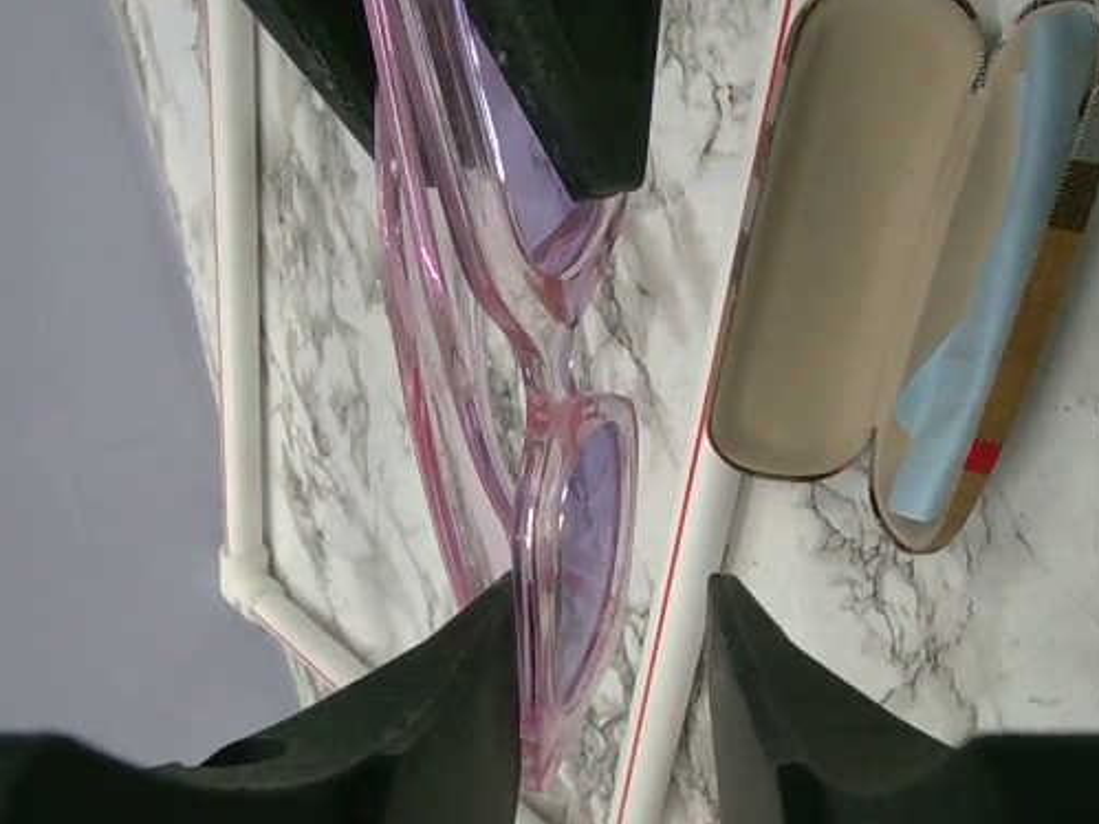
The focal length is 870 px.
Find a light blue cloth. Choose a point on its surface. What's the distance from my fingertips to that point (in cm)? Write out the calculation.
Where the fingertips would meet: pixel (617, 594), depth ≈ 14.9 cm
Light blue cloth: pixel (945, 395), depth ≈ 26.7 cm
Ahead = object depth − fingertip depth = 26.7 − 14.9 = 11.8 cm
Right of the fingertips ≈ 9.6 cm
Down from the fingertips ≈ -4.6 cm
Total distance = √(ahead² + right² + down²) = √(11.8² + 9.6² + (-4.6)²) = 15.9 cm
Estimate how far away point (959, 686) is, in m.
0.316
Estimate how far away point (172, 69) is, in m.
0.567
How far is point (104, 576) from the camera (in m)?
0.597
